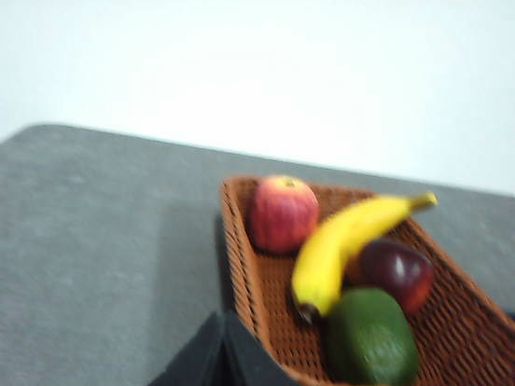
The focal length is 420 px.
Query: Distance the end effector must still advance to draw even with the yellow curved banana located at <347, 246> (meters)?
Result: 0.252 meters more.
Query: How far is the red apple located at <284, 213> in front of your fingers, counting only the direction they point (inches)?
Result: Something like 10.6 inches.
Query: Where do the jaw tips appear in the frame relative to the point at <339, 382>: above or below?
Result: The jaw tips appear above the point at <339, 382> in the frame.
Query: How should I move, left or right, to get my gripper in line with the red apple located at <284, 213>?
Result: Right!
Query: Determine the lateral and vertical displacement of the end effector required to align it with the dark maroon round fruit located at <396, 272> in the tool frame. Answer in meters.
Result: The gripper should go 0.136 meters to the right and 0.083 meters down.
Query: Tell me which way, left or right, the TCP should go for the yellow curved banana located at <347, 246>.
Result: Easy: right.
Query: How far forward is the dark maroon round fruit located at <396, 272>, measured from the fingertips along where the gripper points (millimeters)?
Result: About 195 millimeters along the axis.
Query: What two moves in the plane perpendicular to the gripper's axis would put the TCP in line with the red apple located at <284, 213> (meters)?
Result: To line the gripper up with the red apple located at <284, 213> in its own frame, it should move 0.056 meters to the right and 0.060 meters down.
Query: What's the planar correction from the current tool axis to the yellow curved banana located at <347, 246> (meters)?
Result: The sideways and vertical offset from the gripper's axis to the yellow curved banana located at <347, 246> is 0.113 meters to the right and 0.087 meters down.
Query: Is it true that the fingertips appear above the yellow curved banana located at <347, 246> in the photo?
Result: No.
